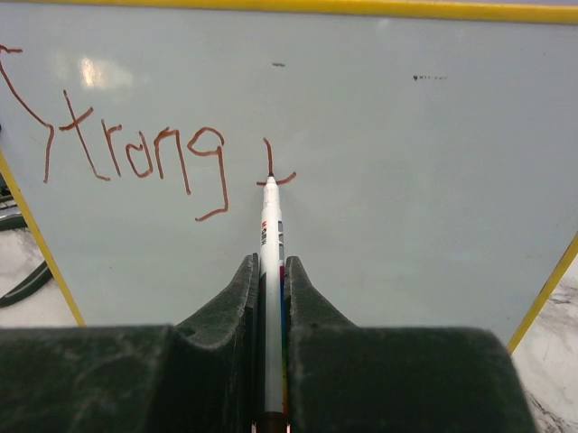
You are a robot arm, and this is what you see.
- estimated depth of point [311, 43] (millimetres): 156
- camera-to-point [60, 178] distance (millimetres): 215
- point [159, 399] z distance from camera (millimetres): 36
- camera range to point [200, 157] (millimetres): 196
